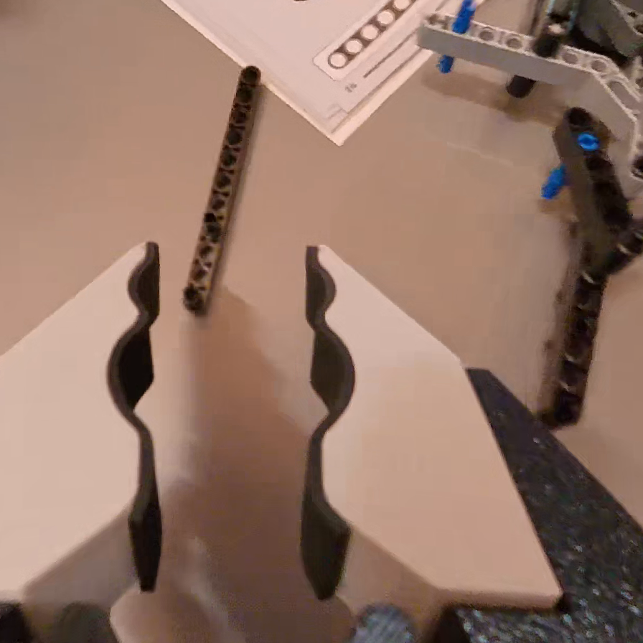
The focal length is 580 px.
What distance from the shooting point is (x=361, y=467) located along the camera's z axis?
0.261ft

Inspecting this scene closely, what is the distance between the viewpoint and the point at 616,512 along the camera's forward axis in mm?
79

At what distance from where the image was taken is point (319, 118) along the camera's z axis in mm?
199

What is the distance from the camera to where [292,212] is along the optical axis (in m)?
0.192

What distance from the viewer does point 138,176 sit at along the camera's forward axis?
0.189 m

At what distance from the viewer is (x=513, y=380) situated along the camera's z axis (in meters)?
0.187

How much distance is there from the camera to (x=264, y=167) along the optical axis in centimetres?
19.4

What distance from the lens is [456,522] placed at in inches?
2.93

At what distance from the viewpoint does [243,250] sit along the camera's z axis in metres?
0.187
